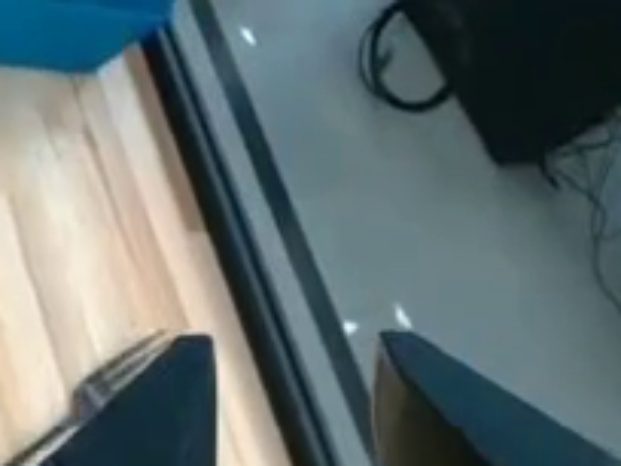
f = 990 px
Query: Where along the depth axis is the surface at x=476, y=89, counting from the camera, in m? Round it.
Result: I'd say 2.6 m.
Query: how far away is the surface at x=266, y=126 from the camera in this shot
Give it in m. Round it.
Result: Around 2.1 m.
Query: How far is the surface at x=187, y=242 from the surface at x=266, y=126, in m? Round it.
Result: Somewhere around 1.5 m.
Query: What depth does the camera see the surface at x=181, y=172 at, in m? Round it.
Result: About 0.6 m.
